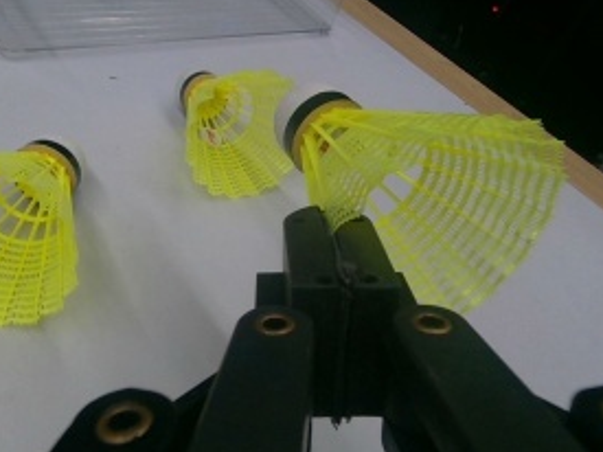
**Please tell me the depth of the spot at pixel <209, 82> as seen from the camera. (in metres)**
I'd say 0.243 m.

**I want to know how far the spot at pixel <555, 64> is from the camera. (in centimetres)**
The depth is 140.6 cm.

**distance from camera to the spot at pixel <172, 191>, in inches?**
9.0 in from the camera.

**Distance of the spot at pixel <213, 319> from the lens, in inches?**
It's about 7.5 in away.

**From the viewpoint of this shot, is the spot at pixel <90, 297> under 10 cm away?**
no

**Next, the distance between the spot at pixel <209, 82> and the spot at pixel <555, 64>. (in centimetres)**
roughly 146.1 cm

